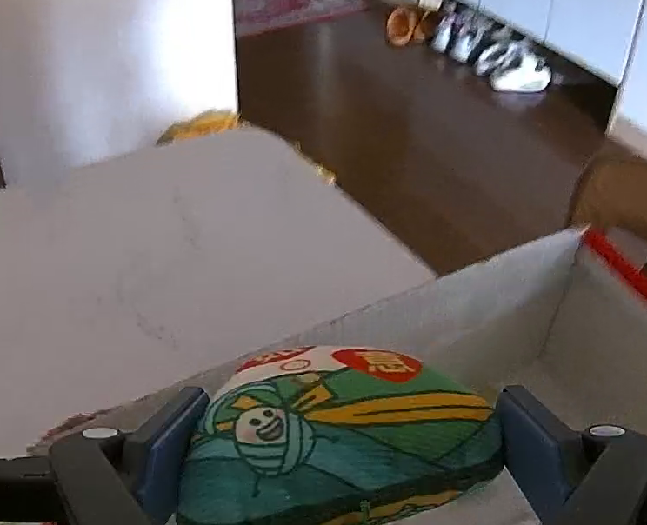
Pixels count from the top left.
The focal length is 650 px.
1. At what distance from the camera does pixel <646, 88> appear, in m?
1.761 m from the camera.
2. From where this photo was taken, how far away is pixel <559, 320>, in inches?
13.6 in.
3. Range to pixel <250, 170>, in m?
Roughly 0.517 m from the viewpoint.
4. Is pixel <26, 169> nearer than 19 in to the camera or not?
no
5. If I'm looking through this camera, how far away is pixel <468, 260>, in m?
Depth: 1.546 m.
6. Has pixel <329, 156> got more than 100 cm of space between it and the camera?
yes
